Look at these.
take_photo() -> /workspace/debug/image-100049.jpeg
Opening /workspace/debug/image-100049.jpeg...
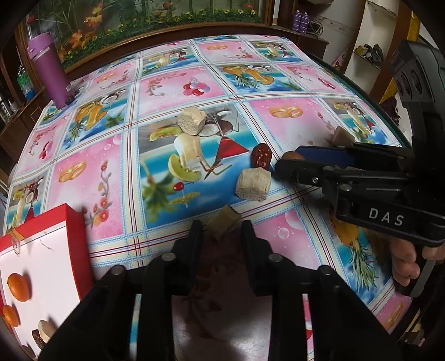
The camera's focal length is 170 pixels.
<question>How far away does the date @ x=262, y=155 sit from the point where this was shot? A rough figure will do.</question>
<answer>6 in</answer>
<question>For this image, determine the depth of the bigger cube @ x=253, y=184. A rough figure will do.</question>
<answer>5 in</answer>
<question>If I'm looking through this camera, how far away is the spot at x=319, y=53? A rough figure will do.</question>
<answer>40 in</answer>
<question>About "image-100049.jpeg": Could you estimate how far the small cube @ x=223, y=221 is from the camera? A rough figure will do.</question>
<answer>4 in</answer>
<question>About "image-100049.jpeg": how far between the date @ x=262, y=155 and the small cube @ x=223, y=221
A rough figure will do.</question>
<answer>3 in</answer>
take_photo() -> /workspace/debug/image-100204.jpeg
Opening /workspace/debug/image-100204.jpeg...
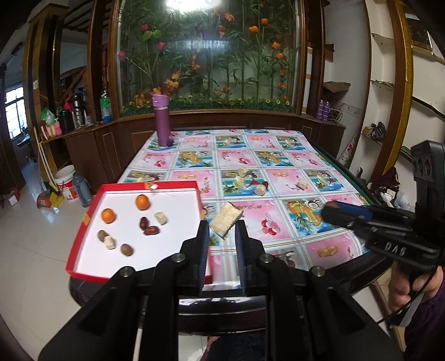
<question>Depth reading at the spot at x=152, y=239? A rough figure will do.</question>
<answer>11 in</answer>
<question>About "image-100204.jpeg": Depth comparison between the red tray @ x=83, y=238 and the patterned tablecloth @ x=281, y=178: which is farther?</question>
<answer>The patterned tablecloth</answer>
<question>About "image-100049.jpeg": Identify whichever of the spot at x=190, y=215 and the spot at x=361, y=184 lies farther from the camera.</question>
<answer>The spot at x=190, y=215</answer>
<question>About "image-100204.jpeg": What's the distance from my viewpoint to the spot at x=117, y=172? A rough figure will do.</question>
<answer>60 in</answer>
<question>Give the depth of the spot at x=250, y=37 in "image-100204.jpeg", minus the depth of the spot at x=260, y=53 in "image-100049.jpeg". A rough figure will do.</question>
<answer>30 in</answer>
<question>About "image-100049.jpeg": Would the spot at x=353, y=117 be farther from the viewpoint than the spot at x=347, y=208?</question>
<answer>Yes</answer>
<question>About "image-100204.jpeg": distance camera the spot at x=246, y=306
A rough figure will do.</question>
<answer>8 in</answer>
